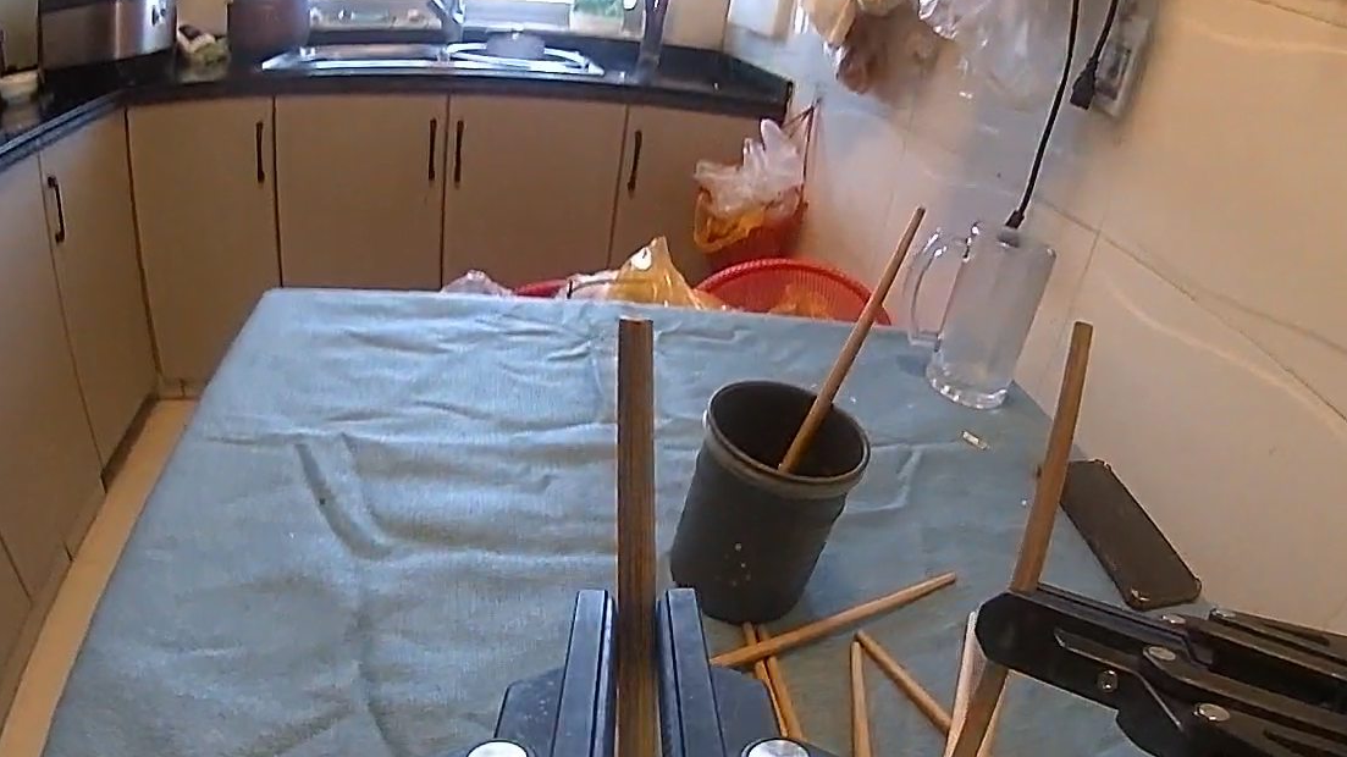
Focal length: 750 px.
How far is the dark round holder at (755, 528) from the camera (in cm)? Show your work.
Physical span ≈ 7.1 cm
Opposite edges: (693, 470), (826, 537)
Span in the image = √((826 − 693)² + (537 − 470)²) = 149 px
Distance = focal length × physical span ÷ span in the image = 750 × 7.1 ÷ 149 = 35.7 cm
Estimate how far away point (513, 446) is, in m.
0.47
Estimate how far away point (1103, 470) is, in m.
0.53
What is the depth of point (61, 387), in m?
1.09
